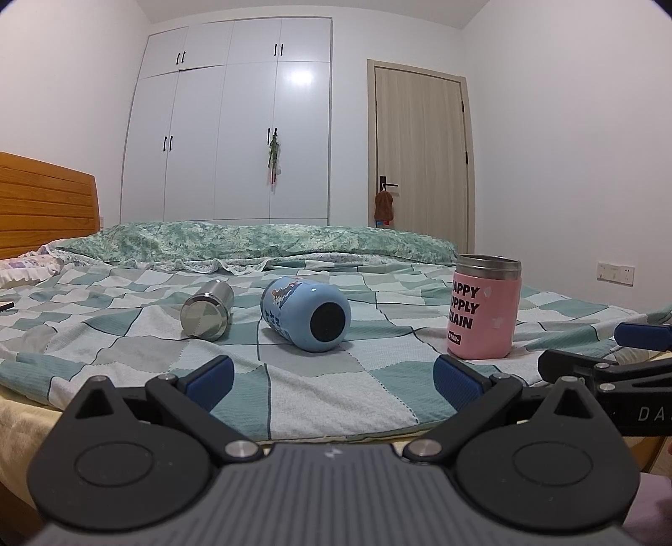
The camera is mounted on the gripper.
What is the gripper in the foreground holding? The gripper isn't holding anything; its jaws are open and empty.
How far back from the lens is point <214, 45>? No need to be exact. 199 cm
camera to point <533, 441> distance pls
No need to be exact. 5 cm
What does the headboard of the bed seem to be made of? Wood
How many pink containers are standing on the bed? There is one pink container standing on the bed.
